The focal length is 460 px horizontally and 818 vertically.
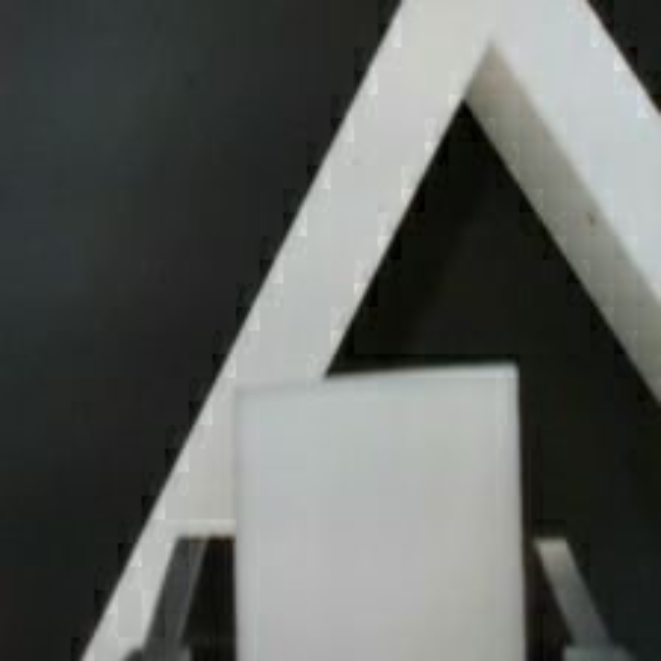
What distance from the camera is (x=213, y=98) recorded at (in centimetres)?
14.7

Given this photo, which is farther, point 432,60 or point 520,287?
point 520,287

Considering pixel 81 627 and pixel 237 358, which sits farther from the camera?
pixel 81 627

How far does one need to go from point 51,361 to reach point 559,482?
161mm

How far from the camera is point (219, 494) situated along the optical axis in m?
0.12

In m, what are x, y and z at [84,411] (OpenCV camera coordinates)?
(-0.079, 0.015, 0.147)

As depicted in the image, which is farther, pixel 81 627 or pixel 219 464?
pixel 81 627

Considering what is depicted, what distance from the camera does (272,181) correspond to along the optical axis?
14.7 centimetres

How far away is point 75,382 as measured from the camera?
147 millimetres

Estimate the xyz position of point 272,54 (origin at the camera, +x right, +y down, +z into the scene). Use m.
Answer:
(-0.020, -0.048, 0.147)

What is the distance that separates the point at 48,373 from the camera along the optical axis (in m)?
0.15

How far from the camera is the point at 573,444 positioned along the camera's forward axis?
0.15 meters

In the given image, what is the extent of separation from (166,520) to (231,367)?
0.03 metres

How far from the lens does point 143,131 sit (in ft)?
0.48

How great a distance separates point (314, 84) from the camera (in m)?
0.15

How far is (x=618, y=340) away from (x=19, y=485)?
0.19m

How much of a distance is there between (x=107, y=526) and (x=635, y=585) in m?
0.17

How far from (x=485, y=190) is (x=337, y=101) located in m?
0.05

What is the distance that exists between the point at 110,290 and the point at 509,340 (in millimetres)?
126

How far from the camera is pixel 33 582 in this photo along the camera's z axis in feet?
0.48

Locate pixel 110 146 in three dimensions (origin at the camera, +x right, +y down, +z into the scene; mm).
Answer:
(-70, -32, 147)
